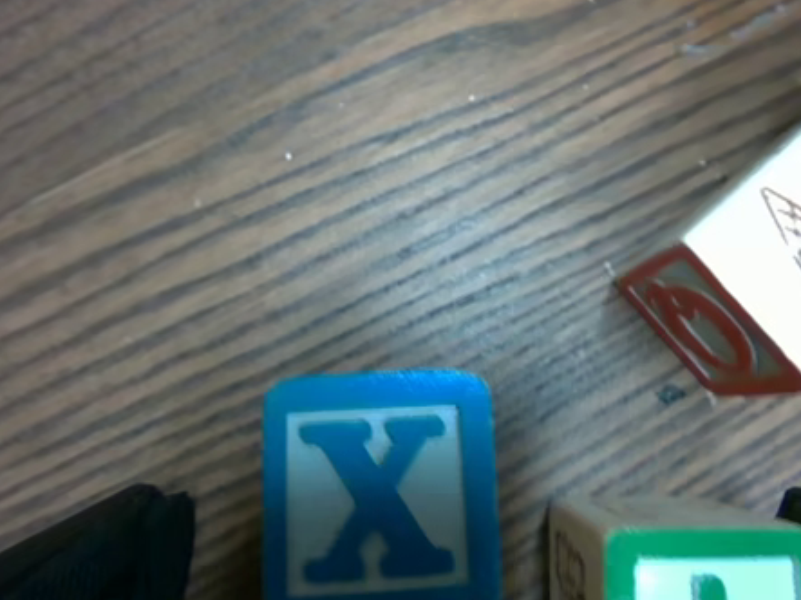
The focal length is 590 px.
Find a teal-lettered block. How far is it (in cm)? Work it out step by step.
Pixel: (380, 517)
Edges: (265, 502), (495, 494)
Span in pixels = √((495 − 265)² + (502 − 494)²) = 230 px
Physical span ≈ 2.9 cm
Depth = focal length × physical span / span in pixels = 590 × 2.9 / 230 = 7.4 cm
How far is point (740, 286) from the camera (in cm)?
8.3
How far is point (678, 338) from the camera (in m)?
0.105
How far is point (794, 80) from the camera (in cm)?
12.3
